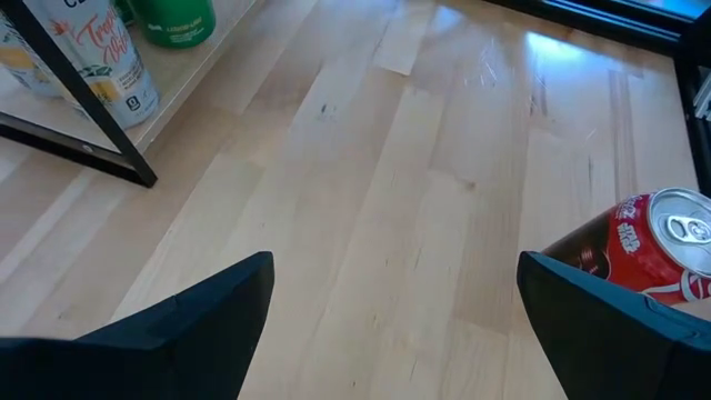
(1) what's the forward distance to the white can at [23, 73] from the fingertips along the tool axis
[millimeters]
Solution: Roughly 172 millimeters ahead of the tips.
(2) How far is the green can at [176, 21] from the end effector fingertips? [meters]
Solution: About 0.290 meters straight-line.
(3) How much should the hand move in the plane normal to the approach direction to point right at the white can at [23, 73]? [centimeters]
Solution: It's 24.9 centimeters left and 5.6 centimeters up.
